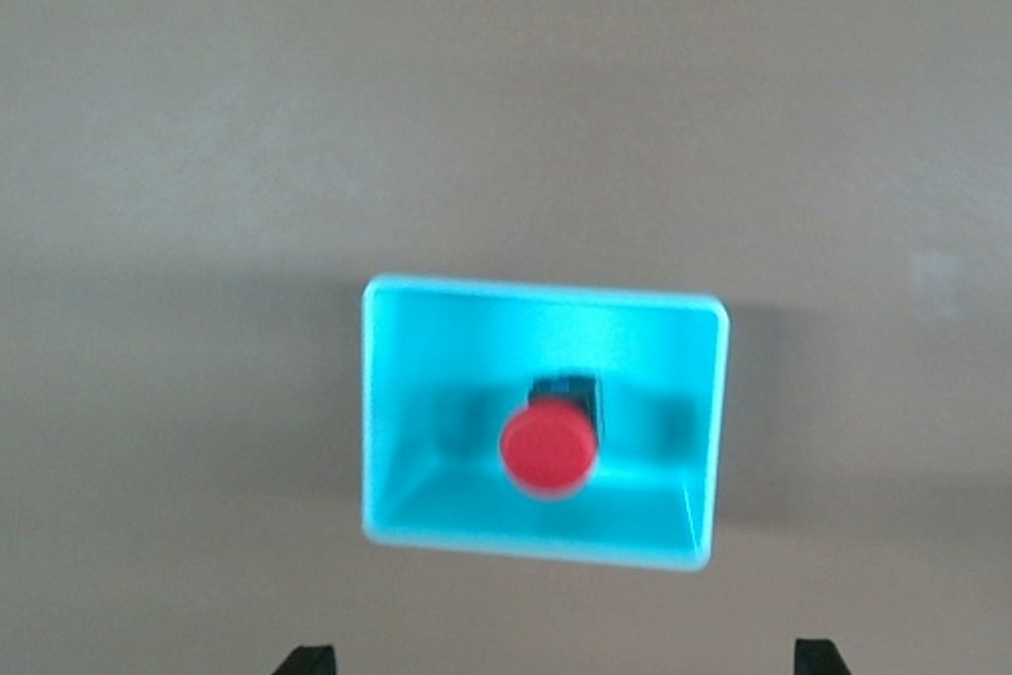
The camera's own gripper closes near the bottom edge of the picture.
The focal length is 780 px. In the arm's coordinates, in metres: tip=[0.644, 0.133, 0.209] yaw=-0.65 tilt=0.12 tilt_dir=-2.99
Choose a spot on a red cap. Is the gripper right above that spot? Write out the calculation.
Red cap: at (545, 448)
Spot straight below the gripper: (635, 417)
Gap right in the image ~ -0.030 m
Gap up in the image ~ 0.007 m (measured in the arm's xy plane; from this camera angle, the point appears below the landing spot)
Image right, in the arm's axes = (cos(yaw), sin(yaw)) = (cos(-0.65), sin(-0.65)) = (0.796, -0.605)
Image up, in the arm's axes = (-sin(yaw), cos(yaw)) = (0.605, 0.796)
Move = gap right * image right + gap up * image up = -0.030 * (0.796, -0.605) + 0.007 * (0.605, 0.796) = (-0.020, 0.024) m
New position = tip + move = (0.644, 0.133) + (-0.020, 0.024) = (0.624, 0.157) m
Distance to move = sqrt((-0.020)**2 + 0.024**2) = 0.031 m
Lined up (within 0.02 m)? 0.031 >= 0.02, so no
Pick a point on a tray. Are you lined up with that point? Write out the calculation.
Tray: at (424, 398)
Spot straight below the gripper: (635, 417)
Gap right in the image ~ -0.098 m
Gap up in the image ~ 0.015 m
Image right, in the arm's axes = (cos(yaw), sin(yaw)) = (cos(-0.65), sin(-0.65)) = (0.796, -0.605)
Image up, in the arm's axes = (-sin(yaw), cos(yaw)) = (0.605, 0.796)
Move = gap right * image right + gap up * image up = -0.098 * (0.796, -0.605) + 0.015 * (0.605, 0.796) = (-0.069, 0.071) m
New position = tip + move = (0.644, 0.133) + (-0.069, 0.071) = (0.575, 0.204) m
Distance to move = sqrt((-0.069)**2 + 0.071**2) = 0.099 m
Lined up (within 0.02 m)? 0.099 >= 0.02, so no
